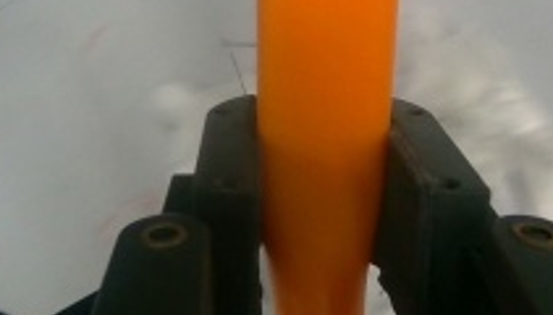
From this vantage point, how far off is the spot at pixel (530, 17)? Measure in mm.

220

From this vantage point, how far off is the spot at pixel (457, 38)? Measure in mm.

224

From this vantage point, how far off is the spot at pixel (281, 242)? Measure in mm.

95

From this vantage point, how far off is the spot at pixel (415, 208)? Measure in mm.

79

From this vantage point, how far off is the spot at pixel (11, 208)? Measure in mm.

242

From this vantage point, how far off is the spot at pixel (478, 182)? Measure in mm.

78

